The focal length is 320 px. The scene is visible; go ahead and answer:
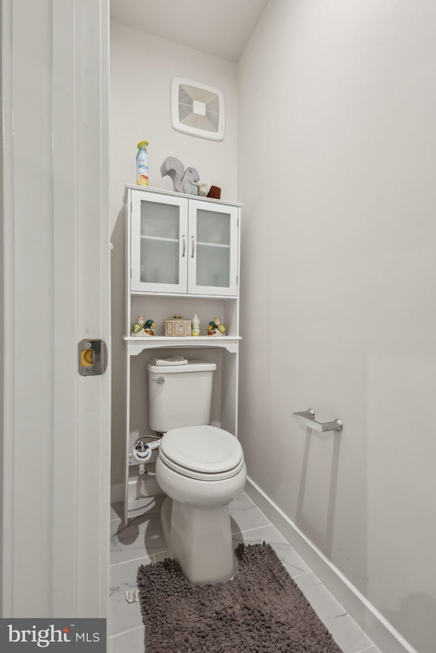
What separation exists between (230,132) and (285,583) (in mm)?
2287

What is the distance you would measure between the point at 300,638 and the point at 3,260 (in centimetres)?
127

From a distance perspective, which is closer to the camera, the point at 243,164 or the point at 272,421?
the point at 272,421

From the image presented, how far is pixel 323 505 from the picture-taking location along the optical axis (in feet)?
3.92

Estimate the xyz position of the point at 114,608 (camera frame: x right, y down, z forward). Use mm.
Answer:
(-345, 944, 1054)

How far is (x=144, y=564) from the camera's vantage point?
48.9 inches

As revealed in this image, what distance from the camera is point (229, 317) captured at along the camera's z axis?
187cm

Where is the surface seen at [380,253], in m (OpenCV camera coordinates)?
(0.51, -0.23, 0.98)

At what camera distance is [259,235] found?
5.53ft

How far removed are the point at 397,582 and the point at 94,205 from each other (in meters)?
1.22

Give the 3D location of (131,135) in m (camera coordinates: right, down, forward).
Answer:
(-0.47, -1.05, 1.72)

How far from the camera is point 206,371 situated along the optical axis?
169 centimetres

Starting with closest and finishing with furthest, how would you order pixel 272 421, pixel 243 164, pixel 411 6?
pixel 411 6, pixel 272 421, pixel 243 164

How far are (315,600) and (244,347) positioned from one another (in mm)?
1133

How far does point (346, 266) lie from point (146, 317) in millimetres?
1087

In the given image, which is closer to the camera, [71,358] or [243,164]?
[71,358]

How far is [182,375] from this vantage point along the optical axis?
1.63 m

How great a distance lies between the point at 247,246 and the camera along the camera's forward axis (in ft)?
5.96

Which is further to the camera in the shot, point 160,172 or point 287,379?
point 160,172

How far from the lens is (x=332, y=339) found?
1.17 metres

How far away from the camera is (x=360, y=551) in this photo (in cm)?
102

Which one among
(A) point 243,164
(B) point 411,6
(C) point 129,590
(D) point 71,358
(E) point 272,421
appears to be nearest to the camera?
(D) point 71,358

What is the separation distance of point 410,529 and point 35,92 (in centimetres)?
125
